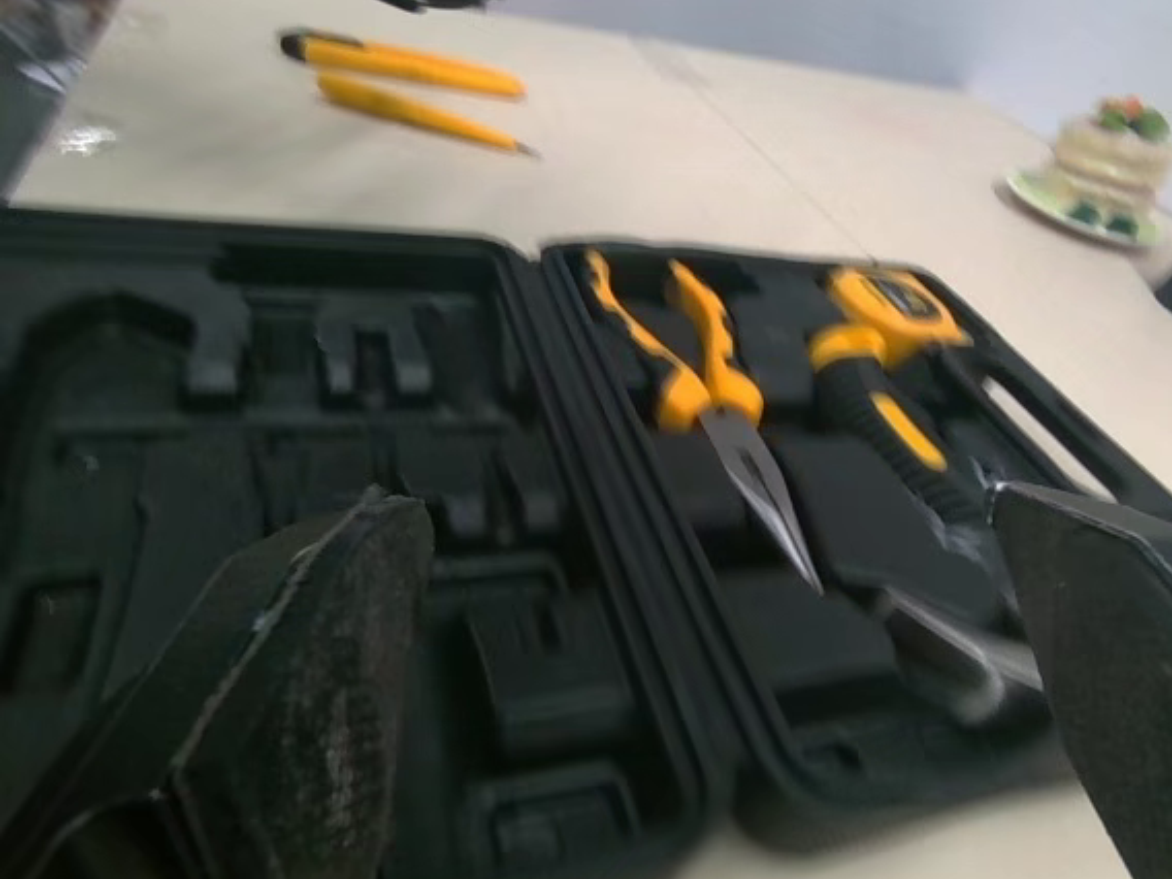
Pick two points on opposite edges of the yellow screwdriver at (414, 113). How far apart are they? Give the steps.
Physical size ≈ 12.2 cm
Edges: (317, 83), (532, 150)
Size in the image = √((532 - 317)² + (150 - 83)²) = 225 px
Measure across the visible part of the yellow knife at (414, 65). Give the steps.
Physical size ≈ 14.4 cm
Edges: (280, 43), (524, 84)
Size in the image = √((524 - 280)² + (84 - 43)²) = 247 px
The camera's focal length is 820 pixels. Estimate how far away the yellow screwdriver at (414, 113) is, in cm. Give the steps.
Distance = focal length × physical size / size in the image = 820 × 12.2 / 225 = 44.5 cm
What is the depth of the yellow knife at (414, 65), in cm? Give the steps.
Distance = focal length × physical size / size in the image = 820 × 14.4 / 247 = 47.8 cm
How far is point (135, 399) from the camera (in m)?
0.22
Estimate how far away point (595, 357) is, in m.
0.26
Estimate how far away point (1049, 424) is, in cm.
29.2
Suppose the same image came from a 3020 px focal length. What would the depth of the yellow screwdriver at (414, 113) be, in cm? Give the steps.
Distance = focal length × physical size / size in the image = 3020 × 12.2 / 225 = 163.8 cm
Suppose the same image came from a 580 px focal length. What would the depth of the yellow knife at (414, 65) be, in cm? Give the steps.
Distance = focal length × physical size / size in the image = 580 × 14.4 / 247 = 33.8 cm
